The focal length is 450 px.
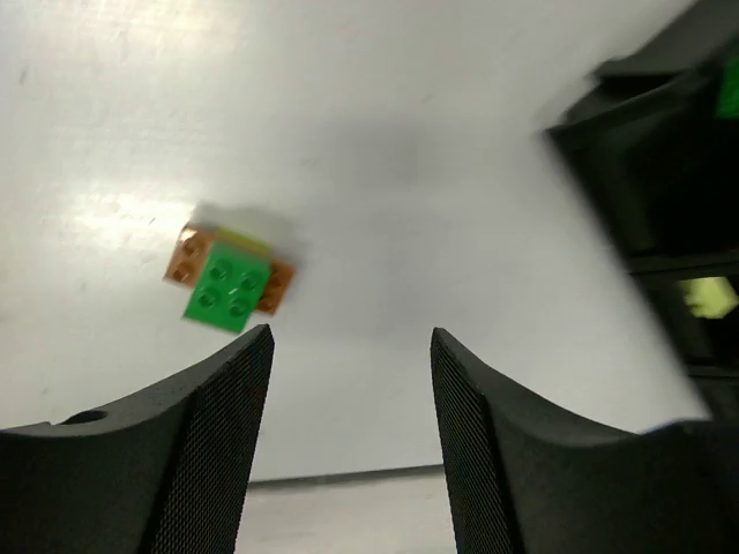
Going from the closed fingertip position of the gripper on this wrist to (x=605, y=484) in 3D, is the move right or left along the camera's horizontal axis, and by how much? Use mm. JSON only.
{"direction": "right", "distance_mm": 31}

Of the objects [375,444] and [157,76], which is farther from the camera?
[375,444]

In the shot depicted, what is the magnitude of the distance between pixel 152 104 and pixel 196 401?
0.203m

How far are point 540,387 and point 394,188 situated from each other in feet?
0.687

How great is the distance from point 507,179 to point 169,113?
203mm

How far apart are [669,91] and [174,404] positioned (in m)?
0.243

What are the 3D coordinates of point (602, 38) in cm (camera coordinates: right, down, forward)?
(14.1, -14.5, 26.8)

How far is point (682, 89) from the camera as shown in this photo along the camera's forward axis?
0.207 metres

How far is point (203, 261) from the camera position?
0.773ft

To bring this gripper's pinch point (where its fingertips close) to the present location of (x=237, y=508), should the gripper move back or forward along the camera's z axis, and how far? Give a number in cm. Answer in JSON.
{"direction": "back", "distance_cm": 3.6}

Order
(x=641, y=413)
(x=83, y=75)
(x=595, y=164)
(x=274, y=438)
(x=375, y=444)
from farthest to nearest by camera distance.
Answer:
(x=641, y=413)
(x=375, y=444)
(x=274, y=438)
(x=595, y=164)
(x=83, y=75)

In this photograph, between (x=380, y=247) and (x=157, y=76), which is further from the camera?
(x=380, y=247)

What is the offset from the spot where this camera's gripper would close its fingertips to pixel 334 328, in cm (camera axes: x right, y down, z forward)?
(-1.7, 1.5, 15.7)

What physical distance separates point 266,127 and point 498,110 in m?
0.138

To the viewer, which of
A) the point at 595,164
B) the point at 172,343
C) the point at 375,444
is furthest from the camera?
the point at 375,444

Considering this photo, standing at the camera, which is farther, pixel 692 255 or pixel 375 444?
pixel 375 444

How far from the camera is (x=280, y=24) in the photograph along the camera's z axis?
0.760ft

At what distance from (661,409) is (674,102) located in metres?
0.307

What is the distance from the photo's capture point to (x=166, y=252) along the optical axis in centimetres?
26.4

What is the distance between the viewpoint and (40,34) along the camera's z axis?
21.3cm

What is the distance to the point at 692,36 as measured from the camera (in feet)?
0.765

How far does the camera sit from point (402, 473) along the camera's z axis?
14.54 inches

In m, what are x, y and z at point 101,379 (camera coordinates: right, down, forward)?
(-0.170, 0.063, 0.285)

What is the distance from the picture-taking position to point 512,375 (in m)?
0.355

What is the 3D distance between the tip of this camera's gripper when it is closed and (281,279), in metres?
0.117

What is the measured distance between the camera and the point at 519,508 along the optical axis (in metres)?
0.065

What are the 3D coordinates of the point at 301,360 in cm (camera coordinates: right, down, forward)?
(-4.5, 5.6, 31.1)
